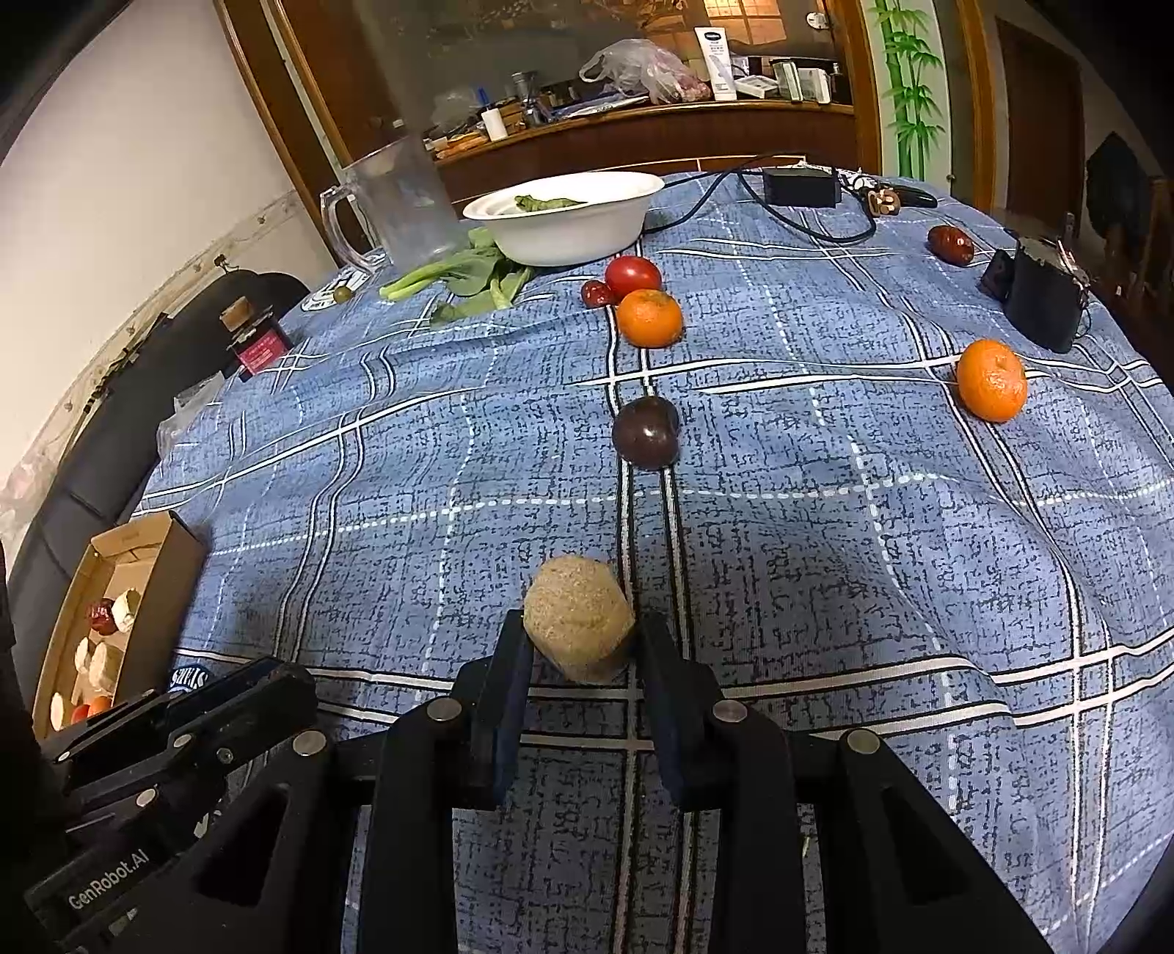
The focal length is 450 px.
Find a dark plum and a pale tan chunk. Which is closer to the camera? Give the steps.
Dark plum: pixel (646, 431), depth ≈ 15.7 cm
Pale tan chunk: pixel (578, 615), depth ≈ 10.4 cm
Depths: 10.4 < 15.7
Closer: pale tan chunk
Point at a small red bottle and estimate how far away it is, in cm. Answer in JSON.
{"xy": [257, 346], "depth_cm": 35.2}
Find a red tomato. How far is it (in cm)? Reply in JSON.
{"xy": [632, 276], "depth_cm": 23.0}
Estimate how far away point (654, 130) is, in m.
0.592
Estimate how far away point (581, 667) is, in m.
0.105
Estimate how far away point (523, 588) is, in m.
0.148
